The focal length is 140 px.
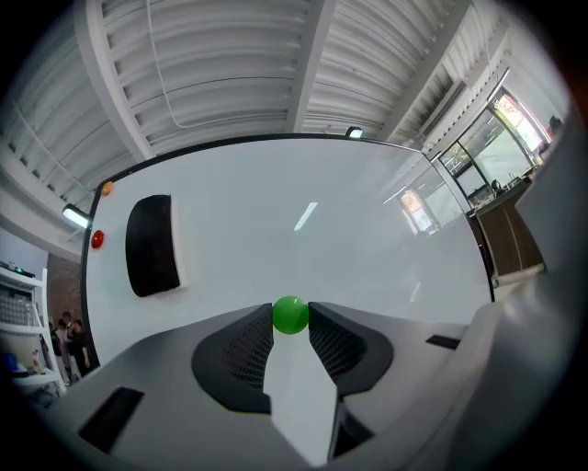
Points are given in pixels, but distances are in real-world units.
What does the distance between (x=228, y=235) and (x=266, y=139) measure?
0.766 feet

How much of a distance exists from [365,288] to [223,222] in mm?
218

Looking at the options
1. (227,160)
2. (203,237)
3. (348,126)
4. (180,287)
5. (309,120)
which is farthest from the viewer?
(348,126)

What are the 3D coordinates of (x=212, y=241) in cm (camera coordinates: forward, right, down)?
(16.2, -10.3, 1.0)

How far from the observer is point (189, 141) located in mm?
1105

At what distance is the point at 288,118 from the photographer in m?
1.276

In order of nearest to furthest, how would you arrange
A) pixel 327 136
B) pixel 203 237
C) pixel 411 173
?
pixel 203 237 < pixel 327 136 < pixel 411 173

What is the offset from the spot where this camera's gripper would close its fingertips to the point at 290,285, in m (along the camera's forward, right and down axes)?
(0.052, -0.011, 0.010)

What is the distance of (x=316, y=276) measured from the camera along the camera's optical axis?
172mm

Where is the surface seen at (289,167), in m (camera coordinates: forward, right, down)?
(0.241, -0.006, -0.121)

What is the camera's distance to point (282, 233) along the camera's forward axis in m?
0.186

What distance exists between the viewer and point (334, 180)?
251 millimetres

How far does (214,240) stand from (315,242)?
13.5cm

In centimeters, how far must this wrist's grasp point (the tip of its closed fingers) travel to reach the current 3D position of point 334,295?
7.8

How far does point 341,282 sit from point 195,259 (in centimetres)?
19.0

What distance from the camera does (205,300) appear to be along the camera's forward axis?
134 mm

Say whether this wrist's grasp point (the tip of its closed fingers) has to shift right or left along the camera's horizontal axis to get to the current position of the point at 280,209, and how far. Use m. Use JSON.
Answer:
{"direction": "left", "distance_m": 0.026}

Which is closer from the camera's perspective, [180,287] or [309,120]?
[180,287]

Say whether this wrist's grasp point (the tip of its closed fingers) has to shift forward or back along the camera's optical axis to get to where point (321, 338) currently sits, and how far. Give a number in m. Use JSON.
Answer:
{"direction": "back", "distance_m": 0.023}

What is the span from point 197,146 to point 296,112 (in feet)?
4.657

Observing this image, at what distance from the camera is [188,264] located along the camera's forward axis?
144mm

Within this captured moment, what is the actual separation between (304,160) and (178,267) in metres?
0.271

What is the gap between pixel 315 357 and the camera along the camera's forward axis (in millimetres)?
130

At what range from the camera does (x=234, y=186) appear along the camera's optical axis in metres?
0.201

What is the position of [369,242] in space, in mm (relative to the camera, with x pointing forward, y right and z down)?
(211, 126, 15)

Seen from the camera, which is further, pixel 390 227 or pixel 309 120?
pixel 309 120

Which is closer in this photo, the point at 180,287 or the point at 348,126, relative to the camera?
the point at 180,287
